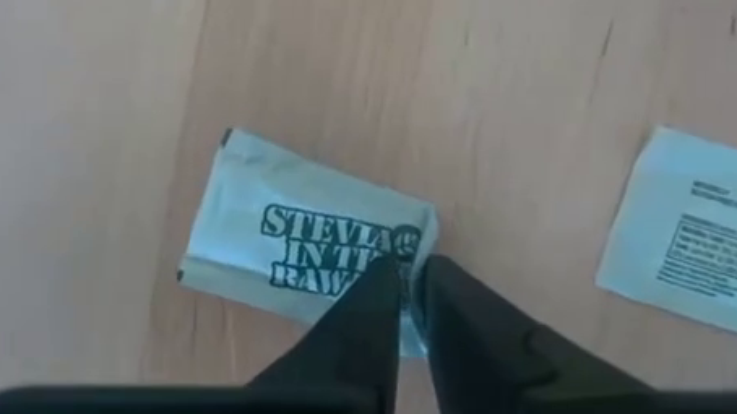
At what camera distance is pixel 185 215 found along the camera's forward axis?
0.362 ft

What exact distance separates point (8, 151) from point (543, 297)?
11.8 centimetres

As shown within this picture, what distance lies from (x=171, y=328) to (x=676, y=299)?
0.344 ft

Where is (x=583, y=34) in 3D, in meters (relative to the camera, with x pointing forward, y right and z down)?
(0.106, 0.043, -0.035)

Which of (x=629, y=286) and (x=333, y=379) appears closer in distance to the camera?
(x=333, y=379)

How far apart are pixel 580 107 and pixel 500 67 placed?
1.8 cm

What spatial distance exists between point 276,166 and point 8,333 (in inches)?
2.82

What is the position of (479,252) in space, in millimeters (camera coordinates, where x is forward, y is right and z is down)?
(108, 23, 9)

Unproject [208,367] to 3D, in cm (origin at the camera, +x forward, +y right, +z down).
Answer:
(11.0, -3.4, 3.4)

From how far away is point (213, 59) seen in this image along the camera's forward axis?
0.109 m

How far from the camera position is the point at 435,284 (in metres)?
0.093

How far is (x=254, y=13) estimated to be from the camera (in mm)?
108

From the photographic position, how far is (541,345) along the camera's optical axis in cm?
6.9

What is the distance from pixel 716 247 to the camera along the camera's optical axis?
106 millimetres

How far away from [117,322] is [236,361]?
0.091 ft

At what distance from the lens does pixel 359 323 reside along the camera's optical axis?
0.076 meters

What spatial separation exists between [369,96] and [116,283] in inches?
2.64

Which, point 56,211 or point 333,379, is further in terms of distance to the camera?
point 56,211

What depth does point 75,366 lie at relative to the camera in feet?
0.369

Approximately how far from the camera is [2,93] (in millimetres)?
111
